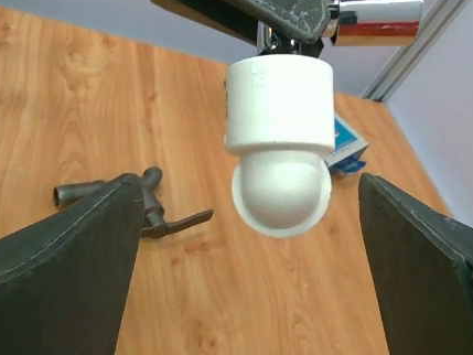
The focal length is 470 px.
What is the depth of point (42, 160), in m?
0.440
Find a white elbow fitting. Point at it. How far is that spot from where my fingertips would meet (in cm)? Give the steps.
Where the fingertips would meet: at (236, 189), depth: about 14.9 cm
White elbow fitting: at (281, 84), depth: about 14.5 cm
Ahead = object depth - fingertip depth = 14.5 - 14.9 = -0.4 cm
Right of the fingertips: about 1.4 cm
Down from the fingertips: about -3.3 cm
Total distance = sqrt(ahead^2 + right^2 + down^2) = sqrt((-0.4)^2 + 1.4^2 + (-3.3)^2) = 3.6 cm
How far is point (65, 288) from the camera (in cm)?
9.1
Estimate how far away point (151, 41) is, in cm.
71.7
